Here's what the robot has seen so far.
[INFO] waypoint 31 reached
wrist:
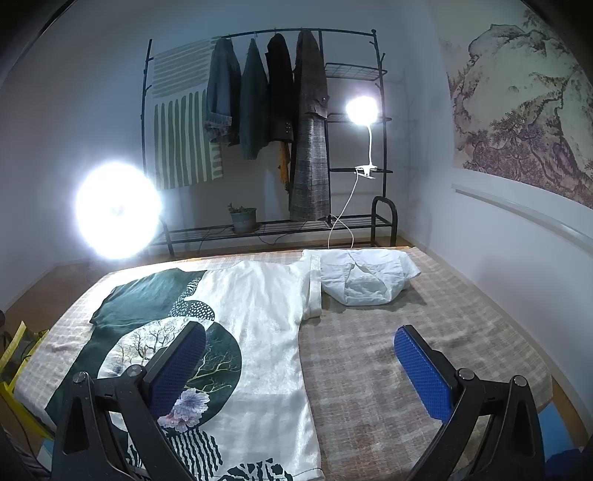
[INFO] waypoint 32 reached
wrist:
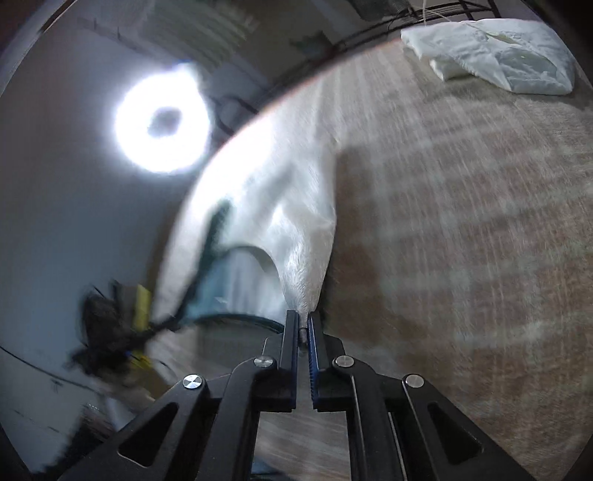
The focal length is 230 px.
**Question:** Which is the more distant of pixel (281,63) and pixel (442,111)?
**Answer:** pixel (281,63)

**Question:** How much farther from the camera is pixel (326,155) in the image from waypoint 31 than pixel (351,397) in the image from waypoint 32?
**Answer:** 101.3 centimetres

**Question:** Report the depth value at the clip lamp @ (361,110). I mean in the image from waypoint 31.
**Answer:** approx. 79.2 centimetres

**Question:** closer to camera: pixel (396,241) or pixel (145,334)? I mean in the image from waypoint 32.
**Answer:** pixel (396,241)

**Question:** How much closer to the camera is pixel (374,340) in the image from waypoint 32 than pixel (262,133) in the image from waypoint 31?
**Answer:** 72.4 centimetres

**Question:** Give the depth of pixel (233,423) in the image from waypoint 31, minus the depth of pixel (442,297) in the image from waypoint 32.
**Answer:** 9.7 centimetres

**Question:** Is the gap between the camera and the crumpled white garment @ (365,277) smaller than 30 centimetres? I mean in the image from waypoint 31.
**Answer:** no

